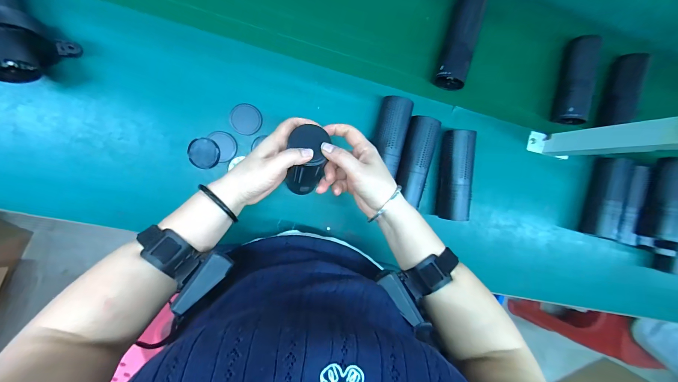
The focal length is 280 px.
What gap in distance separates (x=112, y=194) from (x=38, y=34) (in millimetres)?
237

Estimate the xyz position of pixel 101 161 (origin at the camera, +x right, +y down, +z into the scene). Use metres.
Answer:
(-0.379, -0.047, 0.454)

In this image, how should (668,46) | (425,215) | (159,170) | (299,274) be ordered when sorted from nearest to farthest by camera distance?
1. (299,274)
2. (159,170)
3. (425,215)
4. (668,46)

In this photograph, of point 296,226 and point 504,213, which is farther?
point 504,213

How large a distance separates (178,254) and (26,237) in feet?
4.219

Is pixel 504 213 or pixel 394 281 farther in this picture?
pixel 504 213

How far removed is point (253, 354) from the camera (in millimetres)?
162

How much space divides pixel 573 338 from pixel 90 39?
2022 mm

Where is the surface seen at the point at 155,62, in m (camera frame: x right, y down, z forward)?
(-0.325, -0.227, 0.504)

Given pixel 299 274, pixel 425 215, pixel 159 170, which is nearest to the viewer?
pixel 299 274

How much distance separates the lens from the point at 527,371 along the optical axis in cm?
28.1

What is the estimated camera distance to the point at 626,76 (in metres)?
0.603

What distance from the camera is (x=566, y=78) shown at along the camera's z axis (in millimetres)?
571

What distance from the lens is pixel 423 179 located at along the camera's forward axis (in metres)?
0.500

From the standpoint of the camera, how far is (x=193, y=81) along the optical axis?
0.523 metres

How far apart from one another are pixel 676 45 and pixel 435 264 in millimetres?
784

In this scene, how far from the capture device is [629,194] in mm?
605

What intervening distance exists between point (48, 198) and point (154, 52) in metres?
0.293

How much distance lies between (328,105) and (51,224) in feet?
4.129

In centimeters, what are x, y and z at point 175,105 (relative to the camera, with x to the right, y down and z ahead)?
(-28.6, -14.8, 49.8)

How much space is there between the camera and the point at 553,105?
0.591 metres

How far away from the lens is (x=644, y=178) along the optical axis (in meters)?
0.601
